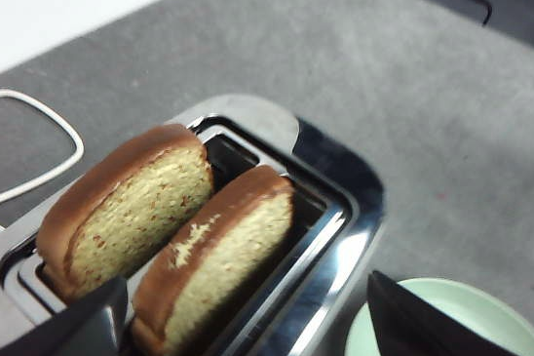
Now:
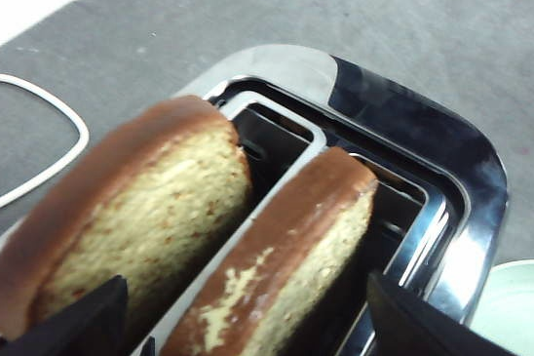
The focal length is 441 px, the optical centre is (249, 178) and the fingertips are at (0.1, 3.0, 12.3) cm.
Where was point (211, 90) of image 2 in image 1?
[192, 122]
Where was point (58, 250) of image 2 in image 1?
[92, 205]
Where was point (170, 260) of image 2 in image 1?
[152, 233]
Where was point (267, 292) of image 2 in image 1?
[214, 238]
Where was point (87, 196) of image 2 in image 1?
[112, 175]
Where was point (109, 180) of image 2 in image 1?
[126, 168]
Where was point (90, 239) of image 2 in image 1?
[110, 203]
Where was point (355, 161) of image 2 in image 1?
[277, 174]
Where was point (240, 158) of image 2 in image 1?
[207, 169]
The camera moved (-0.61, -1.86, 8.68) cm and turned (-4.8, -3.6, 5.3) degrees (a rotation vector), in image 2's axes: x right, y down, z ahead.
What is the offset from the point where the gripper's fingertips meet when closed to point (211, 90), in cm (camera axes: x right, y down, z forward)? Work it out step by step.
Match in image 1: (192, 122)
Lens distortion: small
Without the rotation = (192, 122) rotated by (4.8, 3.6, -5.3) degrees = (213, 89)
Parallax in x = 213 - 211 = 2 px, too small to triangulate
Depth by eye ≈ 21.1 cm
Right of the camera = (x - centre x) × depth / focal length = (211 - 249) × 21.1 / 441 = -1.8 cm
Down from the camera = (y - centre y) × depth / focal length = (90 - 178) × 21.1 / 441 = -4.2 cm
Offset = (right, down, depth) - fingertips = (-1.8, -4.2, 21.1) - (0.1, 3.0, 12.3) = (-1.9, -7.2, 8.8) cm
Between the fingers? no
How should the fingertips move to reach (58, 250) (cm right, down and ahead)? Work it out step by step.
Match in image 1: (92, 205)
Lens distortion: small
Without the rotation = (92, 205) rotated by (4.8, 3.6, -5.3) degrees = (124, 181)
Parallax in y = 181 - 250 = -69 px
Pixels from centre = 181 - 178 = 3 px
Depth = (focal length × move down - pixels from centre × move ahead) / parallax = (441 × (-1.86) - 3 × 8.68) / (-69) = (-820.26 - 26.04) / (-69) = -846.3 / (-69) = 12.3 cm
Right of the camera = (x - centre x) × depth / focal length = (58 - 249) × 12.3 / 441 = -5.3 cm
Down from the camera = (y - centre y) × depth / focal length = (250 - 178) × 12.3 / 441 = 2.0 cm
Offset = (right, down, depth) - fingertips = (-5.3, 2.0, 12.3) - (0.1, 3.0, 12.3) = (-5.4, -1.0, 0.0) cm
Between the fingers? no
